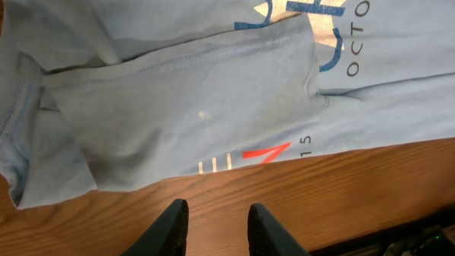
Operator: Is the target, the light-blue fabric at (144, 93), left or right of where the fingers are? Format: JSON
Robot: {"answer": "left"}
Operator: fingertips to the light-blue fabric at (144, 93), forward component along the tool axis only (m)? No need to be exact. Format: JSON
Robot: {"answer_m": 0.12}
